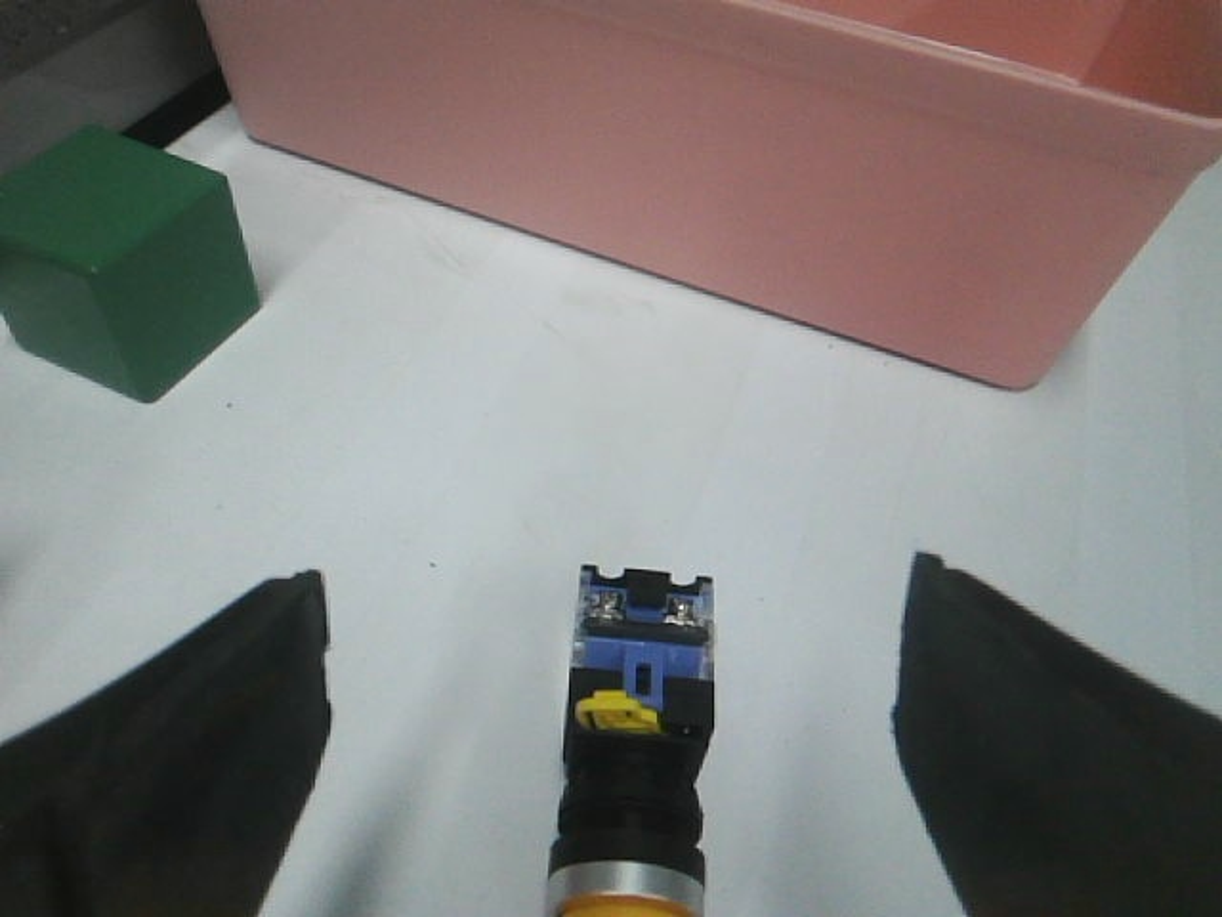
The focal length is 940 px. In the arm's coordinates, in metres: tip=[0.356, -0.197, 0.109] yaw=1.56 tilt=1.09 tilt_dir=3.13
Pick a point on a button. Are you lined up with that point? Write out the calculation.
Button: pixel (634, 747)
Where the gripper would land, going straight down: (589, 867)
Offset right in the image ≈ 0.009 m
Offset up in the image ≈ 0.022 m
Image right, in the arm's axes = (cos(yaw), sin(yaw)) = (cos(1.56), sin(1.56)) = (0.011, 1.000)
Image up, in the arm's axes = (-sin(yaw), cos(yaw)) = (-1.000, 0.011)
Move = offset right × image right + offset up × image up = 0.009 × (0.011, 1.000) + 0.022 × (-1.000, 0.011) = (-0.022, 0.009) m
Target = tip + move = (0.356, -0.197) + (-0.022, 0.009) = (0.334, -0.188) m
Distance to move = √((-0.022)² + 0.009²) = 0.024 m
Lined up (within 0.02 m)? 0.024 ≥ 0.02, so no
